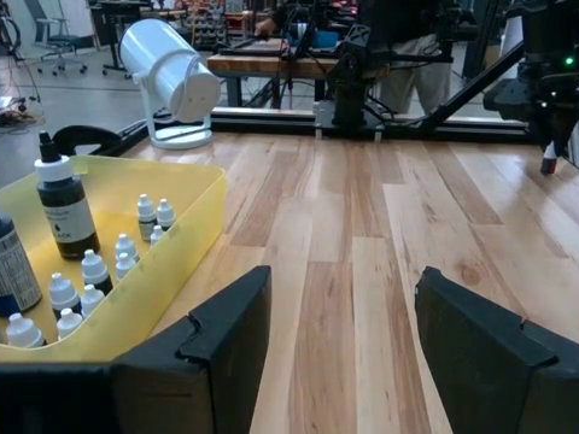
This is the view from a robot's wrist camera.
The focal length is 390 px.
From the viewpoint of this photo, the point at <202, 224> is 15.1 in away.
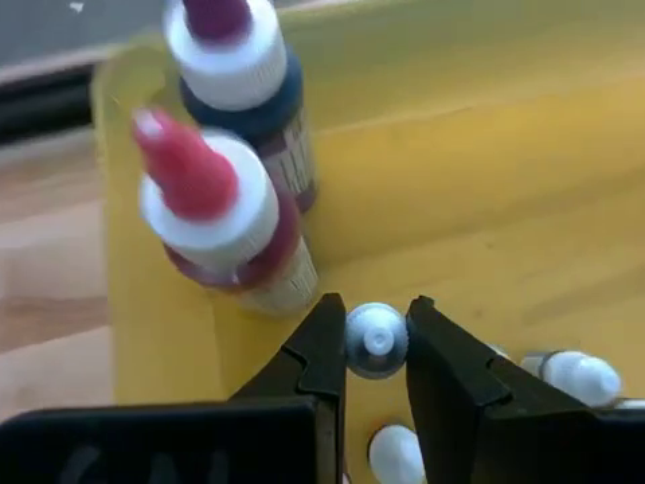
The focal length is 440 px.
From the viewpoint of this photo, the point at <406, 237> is 7.5 in away.
